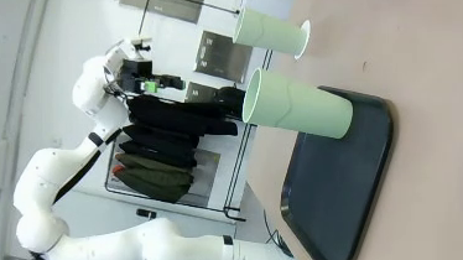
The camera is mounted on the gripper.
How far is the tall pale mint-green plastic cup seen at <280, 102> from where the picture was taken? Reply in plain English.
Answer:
634 mm, roughly.
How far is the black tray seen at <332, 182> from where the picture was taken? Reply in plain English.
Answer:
704 mm, roughly.
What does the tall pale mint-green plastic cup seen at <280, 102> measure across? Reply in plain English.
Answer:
Probably around 69 mm.
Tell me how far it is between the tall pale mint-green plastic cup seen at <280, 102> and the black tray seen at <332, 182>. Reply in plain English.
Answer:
Around 159 mm, point to point.
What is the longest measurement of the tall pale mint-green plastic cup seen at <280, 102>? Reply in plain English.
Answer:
172 mm or so.
